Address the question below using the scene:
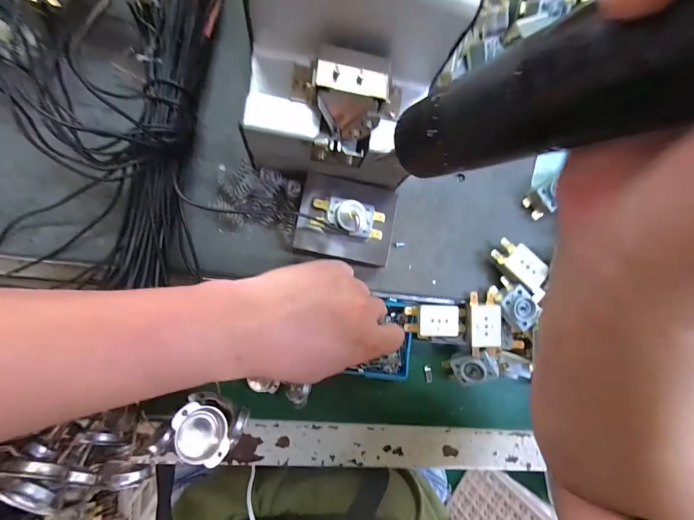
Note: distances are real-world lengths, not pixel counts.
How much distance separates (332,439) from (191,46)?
0.37m

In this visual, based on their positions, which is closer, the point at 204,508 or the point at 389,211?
the point at 389,211

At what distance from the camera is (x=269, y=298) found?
0.19 m

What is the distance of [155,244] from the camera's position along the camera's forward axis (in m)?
0.24

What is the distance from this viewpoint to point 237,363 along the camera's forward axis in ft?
0.58

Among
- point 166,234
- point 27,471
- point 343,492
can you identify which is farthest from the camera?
point 343,492

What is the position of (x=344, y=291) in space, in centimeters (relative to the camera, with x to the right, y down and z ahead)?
(-0.2, 2.1, 22.1)

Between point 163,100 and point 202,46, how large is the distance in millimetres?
68

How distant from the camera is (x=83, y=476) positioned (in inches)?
7.37

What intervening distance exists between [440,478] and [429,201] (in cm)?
37.3

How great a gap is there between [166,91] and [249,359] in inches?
8.49

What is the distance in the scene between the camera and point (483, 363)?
1.006ft

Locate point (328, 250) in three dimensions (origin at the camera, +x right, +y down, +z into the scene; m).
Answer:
(-0.015, -0.008, 0.272)

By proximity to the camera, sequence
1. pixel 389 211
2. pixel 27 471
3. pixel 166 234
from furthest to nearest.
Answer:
1. pixel 389 211
2. pixel 166 234
3. pixel 27 471

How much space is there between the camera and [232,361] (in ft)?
0.57

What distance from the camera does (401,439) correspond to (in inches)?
12.62

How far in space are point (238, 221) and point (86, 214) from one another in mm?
122

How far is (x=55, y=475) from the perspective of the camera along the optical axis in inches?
6.41

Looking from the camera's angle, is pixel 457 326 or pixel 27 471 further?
pixel 457 326

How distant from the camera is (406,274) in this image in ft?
1.00

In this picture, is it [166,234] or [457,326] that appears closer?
[166,234]

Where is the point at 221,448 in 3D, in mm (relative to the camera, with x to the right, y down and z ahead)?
(-72, 108, 187)

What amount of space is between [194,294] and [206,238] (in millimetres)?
121
